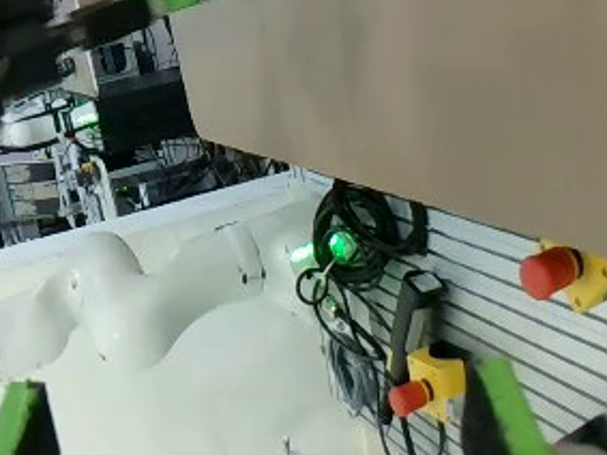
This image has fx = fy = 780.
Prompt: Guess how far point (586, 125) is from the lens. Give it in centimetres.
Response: 44.1 centimetres

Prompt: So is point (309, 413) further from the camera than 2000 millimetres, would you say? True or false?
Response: True

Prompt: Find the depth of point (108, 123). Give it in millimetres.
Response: 2872 millimetres

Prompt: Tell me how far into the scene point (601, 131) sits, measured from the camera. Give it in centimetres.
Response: 43.0 centimetres

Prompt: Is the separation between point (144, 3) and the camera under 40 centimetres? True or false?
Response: False

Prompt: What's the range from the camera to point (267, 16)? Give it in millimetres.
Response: 842 millimetres

